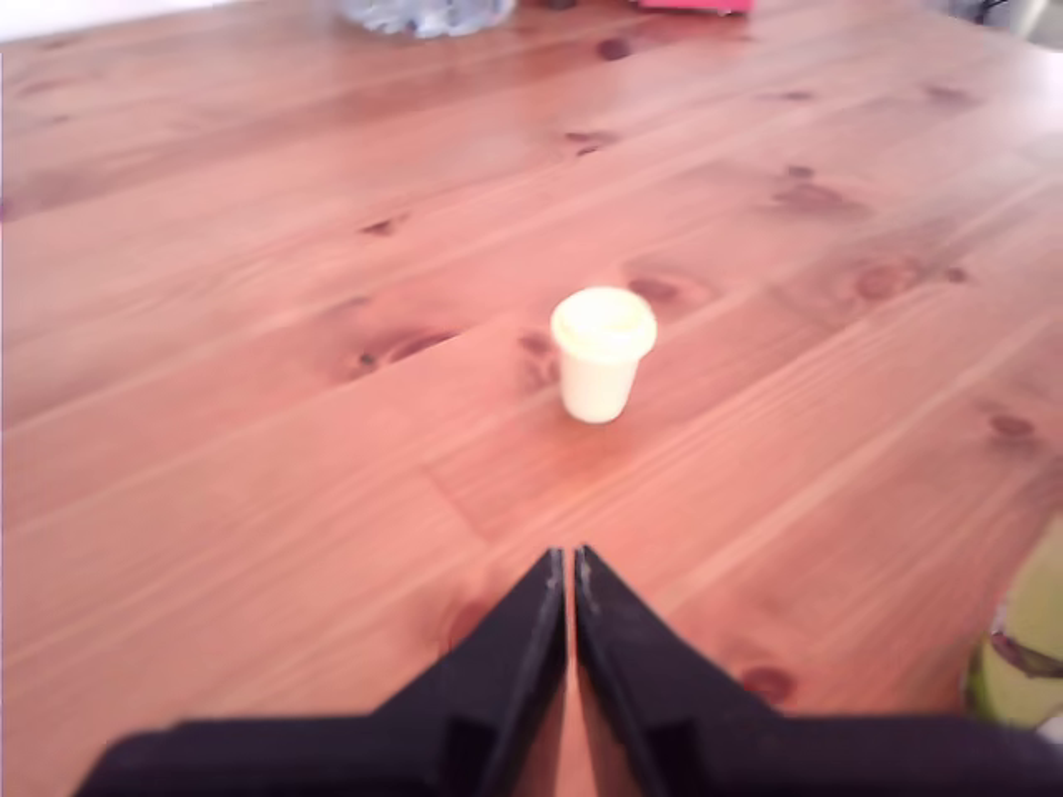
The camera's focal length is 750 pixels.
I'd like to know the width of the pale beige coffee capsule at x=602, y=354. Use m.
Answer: 0.034
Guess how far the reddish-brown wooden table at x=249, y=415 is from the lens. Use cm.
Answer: 27.8
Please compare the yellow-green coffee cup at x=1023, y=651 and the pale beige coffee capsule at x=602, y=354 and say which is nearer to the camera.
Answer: yellow-green coffee cup
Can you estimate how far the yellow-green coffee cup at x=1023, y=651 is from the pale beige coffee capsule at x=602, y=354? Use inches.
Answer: 5.6
